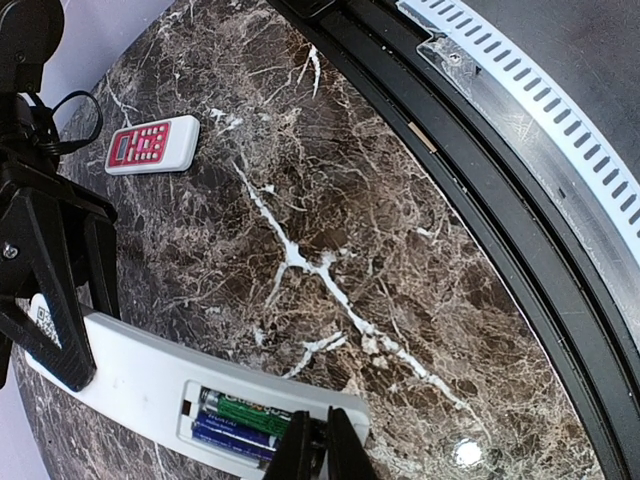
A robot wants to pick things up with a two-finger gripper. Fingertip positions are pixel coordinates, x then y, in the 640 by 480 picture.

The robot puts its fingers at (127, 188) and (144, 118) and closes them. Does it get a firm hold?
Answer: Yes

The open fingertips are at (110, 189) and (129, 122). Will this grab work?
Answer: No

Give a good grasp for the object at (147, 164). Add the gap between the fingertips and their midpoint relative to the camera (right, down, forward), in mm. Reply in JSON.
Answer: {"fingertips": [[143, 184], [159, 118]], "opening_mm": 75, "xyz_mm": [-168, -95, 325]}

